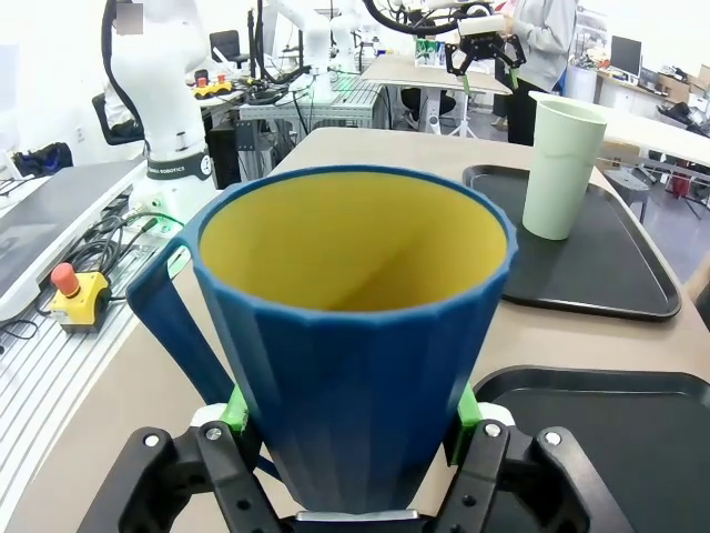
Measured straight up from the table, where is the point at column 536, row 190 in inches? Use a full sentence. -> Measured up from the table, the point at column 536, row 190 is at 2.4 in.
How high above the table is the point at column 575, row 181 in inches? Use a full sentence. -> Relative to the table, the height of the point at column 575, row 181 is 3.5 in.
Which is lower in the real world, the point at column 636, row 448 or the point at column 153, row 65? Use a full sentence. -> Of the point at column 636, row 448 and the point at column 153, row 65, the point at column 636, row 448 is lower.
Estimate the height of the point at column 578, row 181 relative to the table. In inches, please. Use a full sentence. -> The point at column 578, row 181 is 3.5 in above the table.
